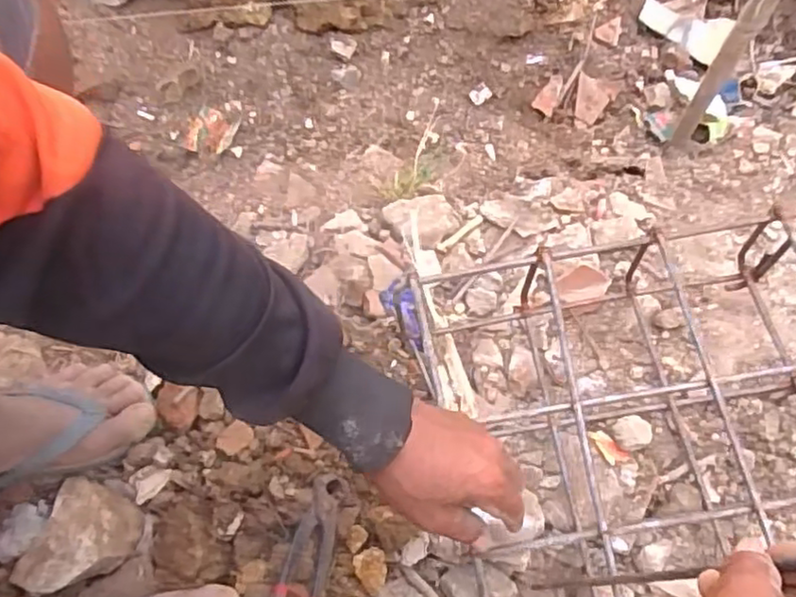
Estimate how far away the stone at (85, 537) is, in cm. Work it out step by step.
Endpoints: (106, 484), (39, 596)
Actual size: about 12.4 cm
Apparent size = sqrt((106 - 39)^2 + (596 - 484)^2) = 131 px
Focal length: about 650 px
Depth = focal length * actual size / apparent size = 650 * 12.4 / 131 = 61.5 cm
